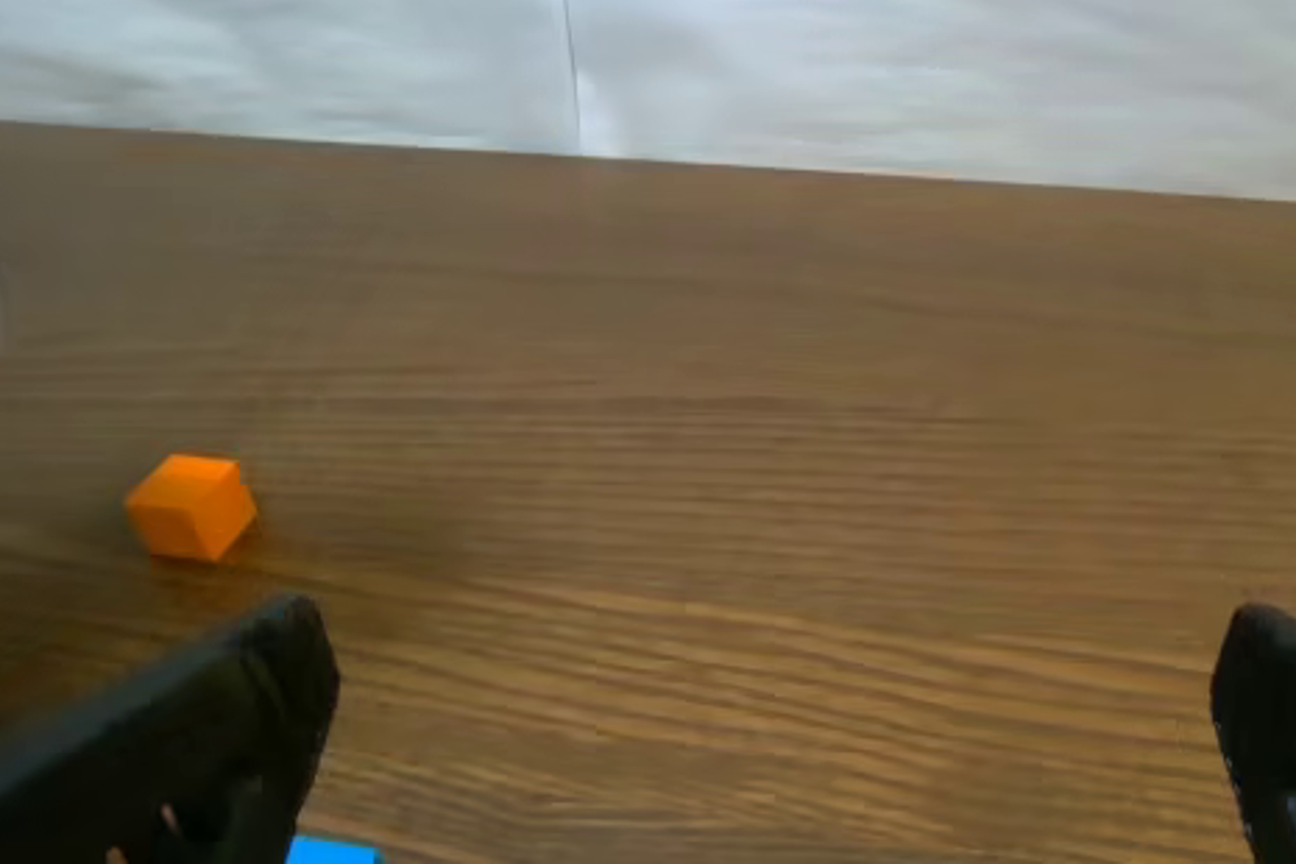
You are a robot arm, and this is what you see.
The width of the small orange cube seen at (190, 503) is 4.2 cm.
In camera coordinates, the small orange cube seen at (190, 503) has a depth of 31.8 cm.
